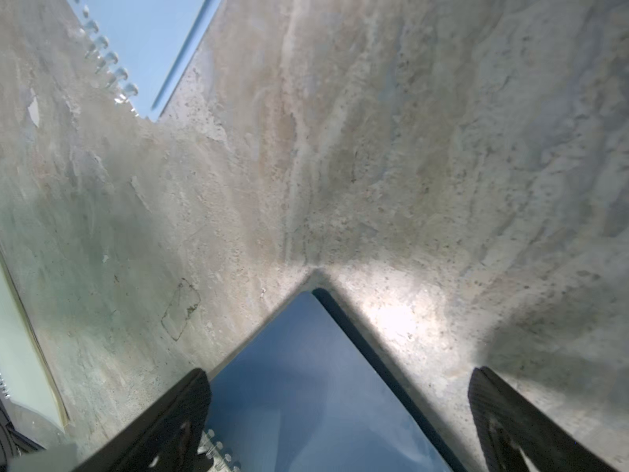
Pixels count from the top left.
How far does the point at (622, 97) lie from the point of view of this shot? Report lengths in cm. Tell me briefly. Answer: Estimated at 6.5 centimeters.
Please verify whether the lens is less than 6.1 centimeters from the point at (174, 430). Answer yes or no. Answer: No
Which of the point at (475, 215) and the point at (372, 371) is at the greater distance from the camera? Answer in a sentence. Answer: The farther one is the point at (372, 371).
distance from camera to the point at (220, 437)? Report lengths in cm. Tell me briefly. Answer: Roughly 19.6 centimeters.
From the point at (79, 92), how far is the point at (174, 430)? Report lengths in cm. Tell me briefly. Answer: Approximately 20.2 centimeters.
